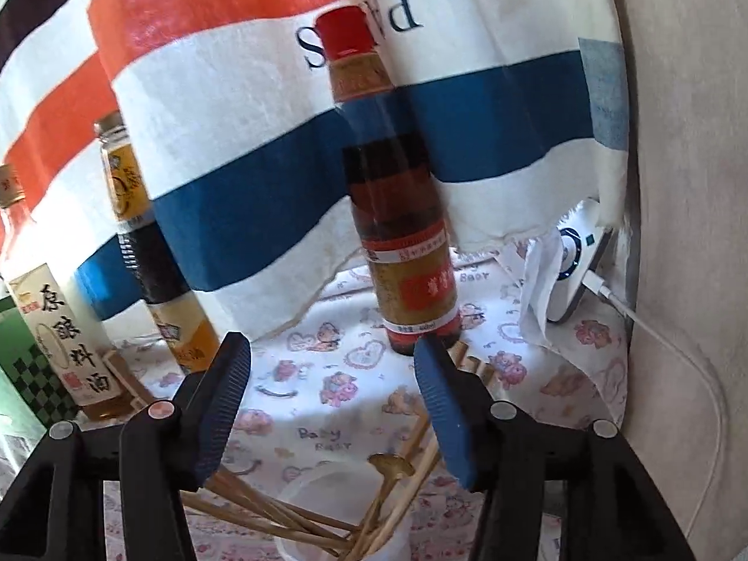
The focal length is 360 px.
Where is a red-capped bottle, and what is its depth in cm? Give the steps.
Position in the image: (392, 202)
Edge pixels: (348, 189), (429, 167)
Size in pixels = √((429 − 348)² + (189 − 167)²) = 84 px
Physical size ≈ 5.9 cm
Depth = focal length × physical size / size in pixels = 360 × 5.9 / 84 = 25.3 cm
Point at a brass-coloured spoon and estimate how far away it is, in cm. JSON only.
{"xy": [392, 468], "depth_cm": 17.4}
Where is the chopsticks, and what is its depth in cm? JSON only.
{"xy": [274, 515], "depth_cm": 19.3}
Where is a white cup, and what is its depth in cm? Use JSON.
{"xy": [345, 550], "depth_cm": 19.8}
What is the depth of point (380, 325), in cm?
32.3
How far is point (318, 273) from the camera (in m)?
0.248
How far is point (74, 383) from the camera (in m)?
0.260
